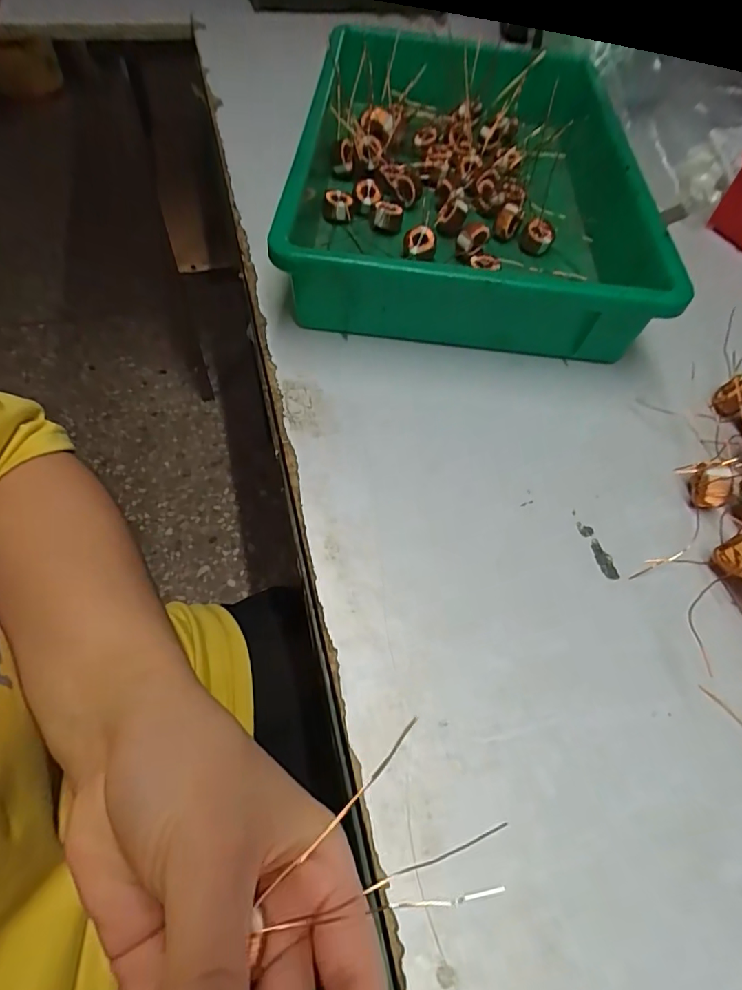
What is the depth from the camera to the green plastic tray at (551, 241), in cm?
39.7
